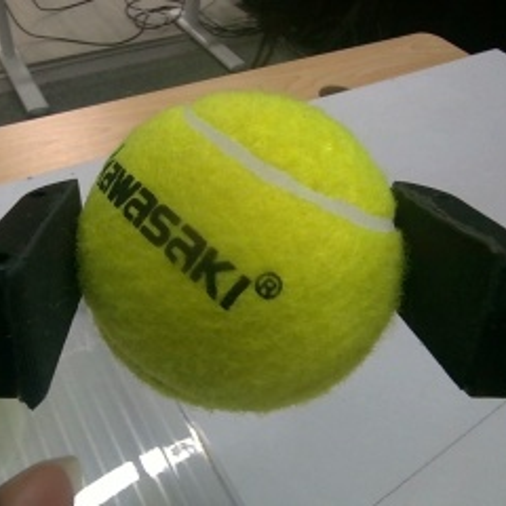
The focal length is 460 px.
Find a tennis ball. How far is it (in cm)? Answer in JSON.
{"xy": [239, 245], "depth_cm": 8.2}
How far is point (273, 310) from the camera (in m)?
0.082
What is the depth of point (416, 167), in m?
0.406
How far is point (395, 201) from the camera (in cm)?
10.1
